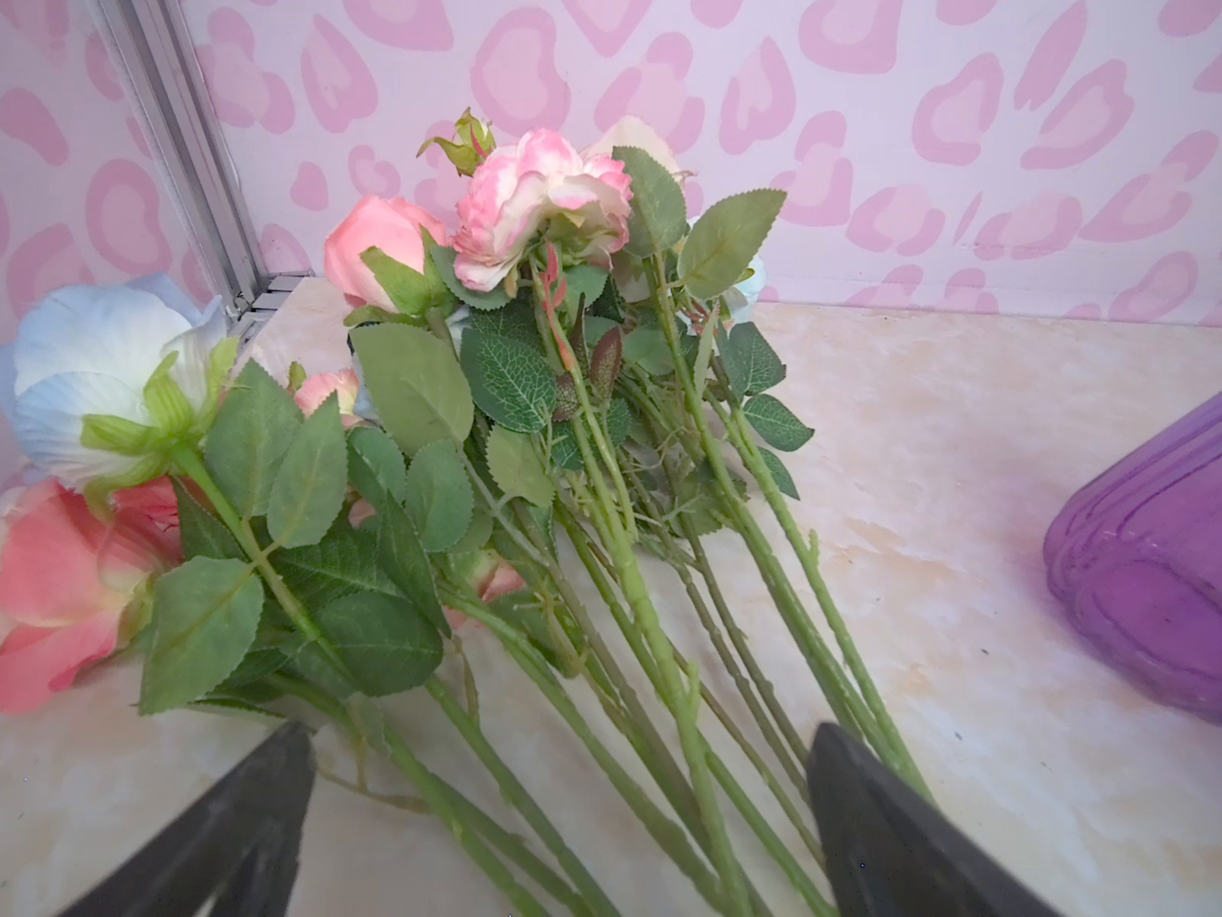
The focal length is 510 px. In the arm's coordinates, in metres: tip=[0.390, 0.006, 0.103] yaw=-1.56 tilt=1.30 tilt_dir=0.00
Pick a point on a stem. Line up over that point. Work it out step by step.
Stem: pixel (510, 788)
Going straight down, the gripper lands at: (545, 865)
Gap right in the picture ≈ -0.012 m
Gap up in the picture ≈ 0.017 m
Picture right, in the arm's axes = (cos(yaw), sin(yaw)) = (cos(-1.56), sin(-1.56)) = (0.011, -1.000)
Picture up, in the arm's axes = (-sin(yaw), cos(yaw)) = (1.000, 0.011)
Move = gap right · picture right + gap up · picture up = -0.012 · (0.011, -1.000) + 0.017 · (1.000, 0.011) = (0.017, 0.012) m
Goal = tip + move = (0.390, 0.006) + (0.017, 0.012) = (0.407, 0.018) m
Distance to move = √(0.017² + 0.012²) = 0.021 m
Lined up to begin with (within 0.02 m)? 0.021 ≥ 0.02, so no
